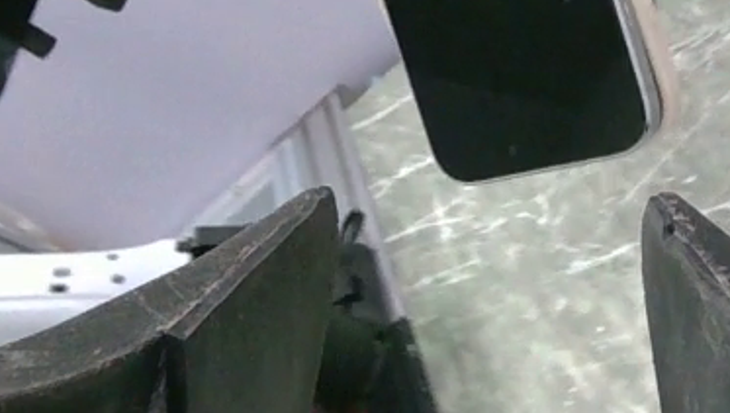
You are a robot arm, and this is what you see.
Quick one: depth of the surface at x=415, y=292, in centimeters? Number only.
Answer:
61.0
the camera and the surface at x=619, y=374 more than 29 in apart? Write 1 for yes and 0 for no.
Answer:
0
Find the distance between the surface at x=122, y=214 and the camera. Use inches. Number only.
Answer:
33.9
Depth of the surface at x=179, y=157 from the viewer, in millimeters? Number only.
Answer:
829
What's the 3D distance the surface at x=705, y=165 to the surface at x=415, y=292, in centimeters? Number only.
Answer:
22.5
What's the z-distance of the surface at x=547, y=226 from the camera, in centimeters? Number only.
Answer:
54.9
